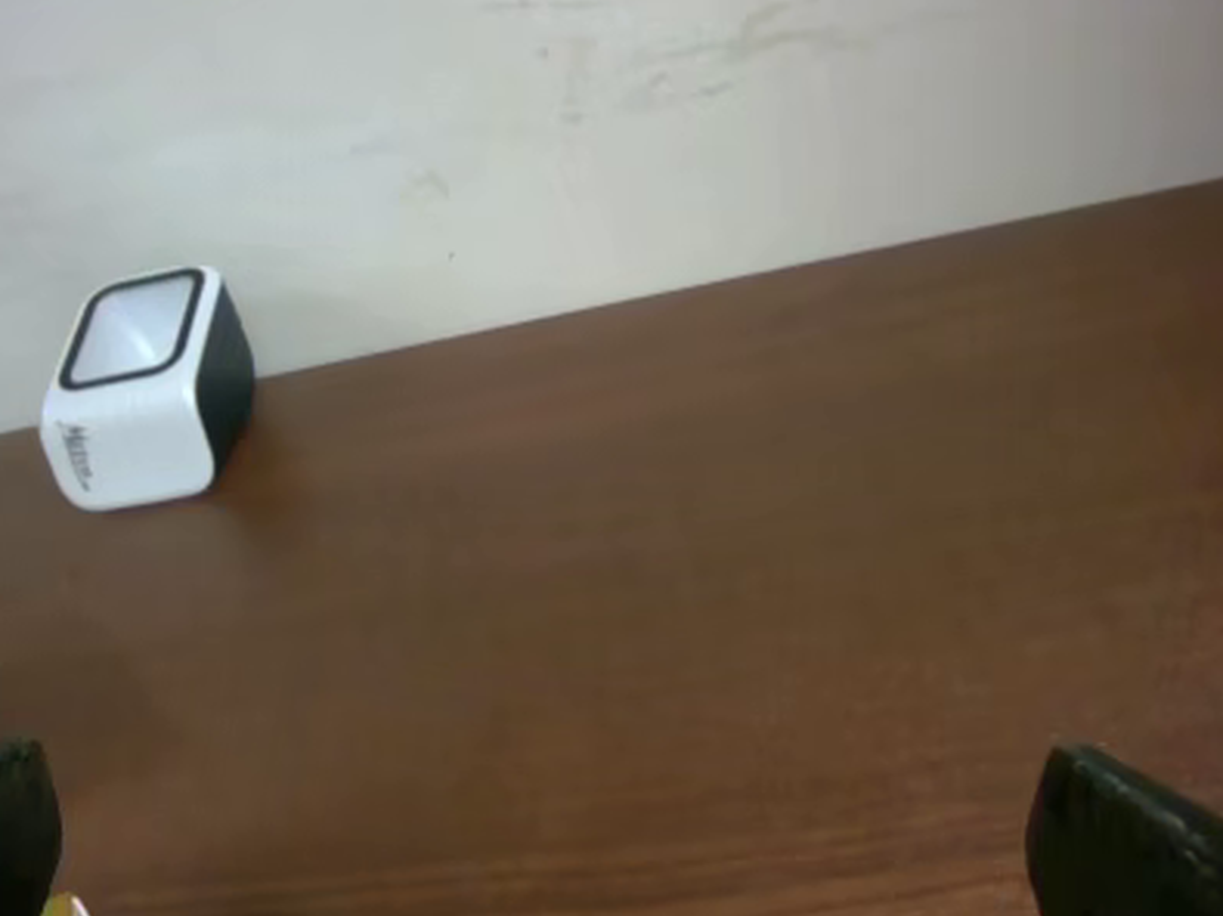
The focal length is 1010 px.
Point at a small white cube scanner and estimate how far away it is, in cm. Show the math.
Position in the image: (147, 410)
Edge pixels: (45, 407), (252, 369)
Size in the image = √((252 − 45)² + (407 − 369)²) = 210 px
Actual size ≈ 11.5 cm
Distance from the camera = focal length × actual size ÷ size in the image = 1010 × 11.5 ÷ 210 = 55.3 cm
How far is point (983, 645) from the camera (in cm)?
31.9
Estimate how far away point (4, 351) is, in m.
0.648
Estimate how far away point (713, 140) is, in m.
0.575
